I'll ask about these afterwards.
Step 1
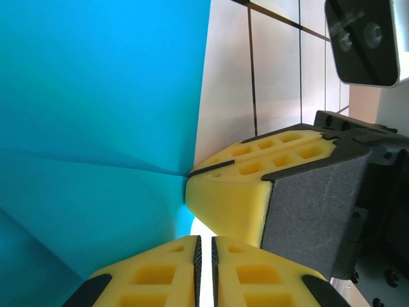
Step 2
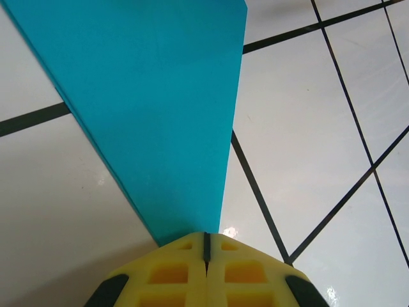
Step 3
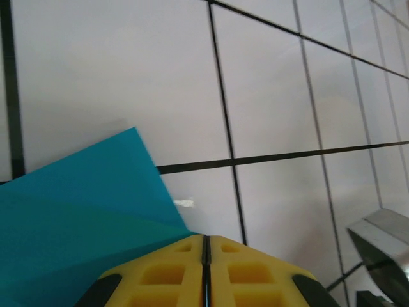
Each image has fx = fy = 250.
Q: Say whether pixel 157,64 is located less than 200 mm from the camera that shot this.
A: yes
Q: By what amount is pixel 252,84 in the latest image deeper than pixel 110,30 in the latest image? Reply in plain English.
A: Estimated 53 mm.
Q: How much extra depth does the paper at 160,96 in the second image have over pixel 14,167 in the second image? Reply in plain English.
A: I'd say 25 mm.
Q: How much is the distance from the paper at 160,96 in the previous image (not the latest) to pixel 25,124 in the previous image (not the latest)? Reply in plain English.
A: approx 44 mm
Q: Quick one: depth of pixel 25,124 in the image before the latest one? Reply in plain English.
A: Close to 73 mm.
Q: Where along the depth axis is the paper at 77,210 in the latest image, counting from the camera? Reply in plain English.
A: 87 mm.
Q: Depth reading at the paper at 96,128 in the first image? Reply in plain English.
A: I'd estimate 81 mm.
